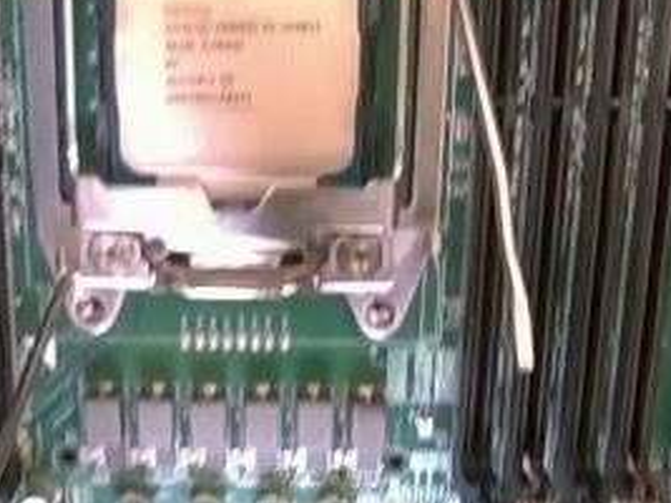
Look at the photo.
**Find the real distance, not the image one, between the spot at <64, 169> and the spot at <184, 282>.
a. 1.6 centimeters
b. 3.1 centimeters**
b

**In this picture, how far from the camera is the spot at <571, 169>?
a. 82.2 centimeters
b. 18.6 centimeters
c. 39.1 centimeters
d. 8.8 centimeters**
b

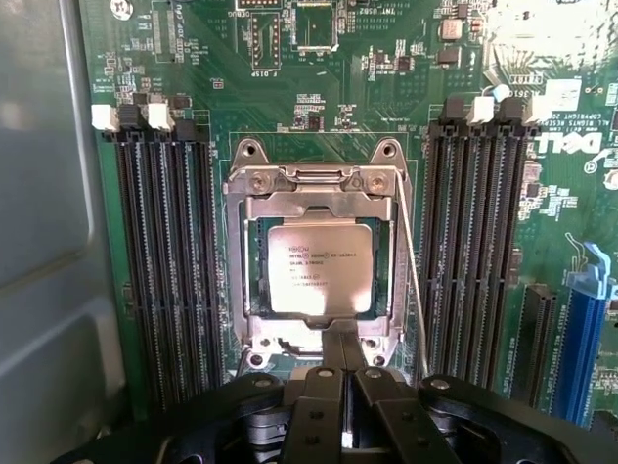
**Find the real distance, not the image one, between the cpu cover near <312, 184> and the spot at <134, 268>.
a. 8.4 centimeters
b. 13.5 centimeters
c. 5.3 centimeters
d. 3.3 centimeters**
a

**In this picture, how far from the camera is the cpu cover near <312, 184>?
a. 31.0 centimeters
b. 15.2 centimeters
c. 7.4 centimeters
d. 3.6 centimeters**
b

